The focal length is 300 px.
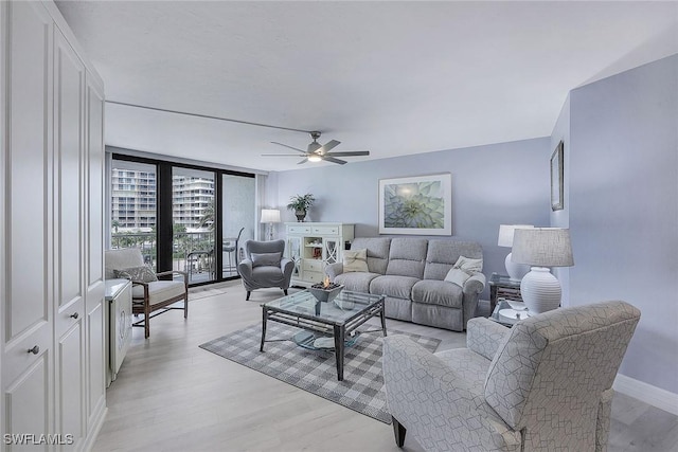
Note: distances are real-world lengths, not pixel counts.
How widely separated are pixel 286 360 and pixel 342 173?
366 cm

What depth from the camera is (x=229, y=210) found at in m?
6.07

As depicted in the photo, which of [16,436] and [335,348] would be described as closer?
[16,436]

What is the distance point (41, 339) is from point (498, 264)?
446 cm

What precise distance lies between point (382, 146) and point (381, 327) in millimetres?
2471

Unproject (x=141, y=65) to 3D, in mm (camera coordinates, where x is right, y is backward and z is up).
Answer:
(-1341, -2053, 1093)

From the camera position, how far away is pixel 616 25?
1640 millimetres

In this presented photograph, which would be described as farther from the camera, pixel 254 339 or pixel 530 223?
pixel 530 223

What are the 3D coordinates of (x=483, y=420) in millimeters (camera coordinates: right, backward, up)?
(562, -1176, -758)

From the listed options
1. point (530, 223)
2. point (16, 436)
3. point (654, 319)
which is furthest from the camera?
point (530, 223)

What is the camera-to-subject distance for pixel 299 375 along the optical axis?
2.50 metres

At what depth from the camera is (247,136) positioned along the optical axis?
3.79m

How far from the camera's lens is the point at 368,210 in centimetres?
535

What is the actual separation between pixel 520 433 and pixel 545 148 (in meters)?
3.70

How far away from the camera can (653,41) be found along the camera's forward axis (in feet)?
5.90

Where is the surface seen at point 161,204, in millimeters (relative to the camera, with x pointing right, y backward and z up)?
(-2874, -4898, 343)

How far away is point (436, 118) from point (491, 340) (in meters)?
2.23

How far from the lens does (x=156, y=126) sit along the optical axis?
339 cm

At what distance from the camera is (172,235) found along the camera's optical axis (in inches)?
198

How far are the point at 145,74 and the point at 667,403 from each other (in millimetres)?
4245

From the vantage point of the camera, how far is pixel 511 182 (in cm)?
403

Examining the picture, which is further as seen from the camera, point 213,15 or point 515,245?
point 515,245

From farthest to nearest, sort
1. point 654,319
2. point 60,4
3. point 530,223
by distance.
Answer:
point 530,223, point 654,319, point 60,4
